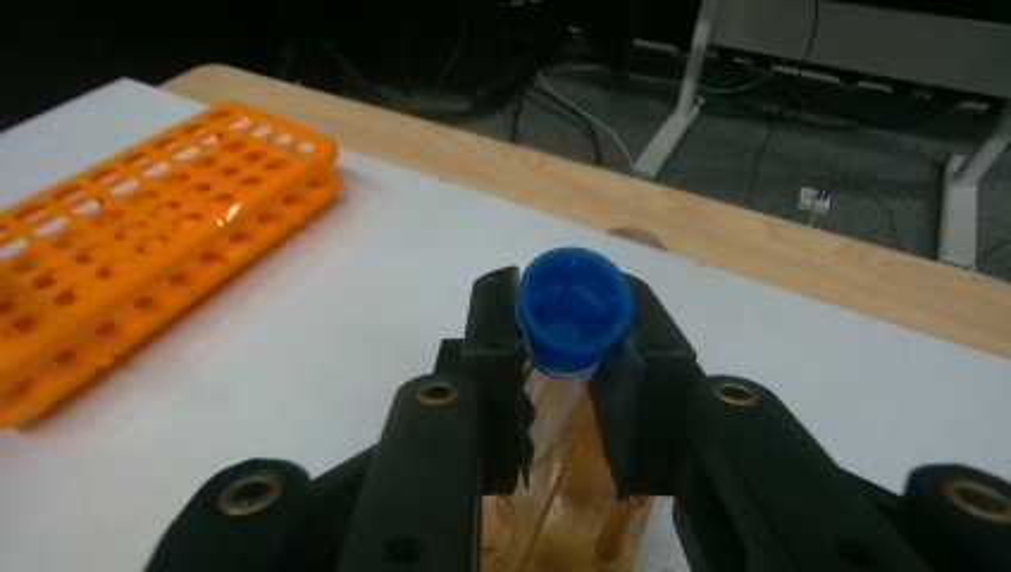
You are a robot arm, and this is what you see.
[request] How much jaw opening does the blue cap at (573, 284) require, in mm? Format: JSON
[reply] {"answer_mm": 19}
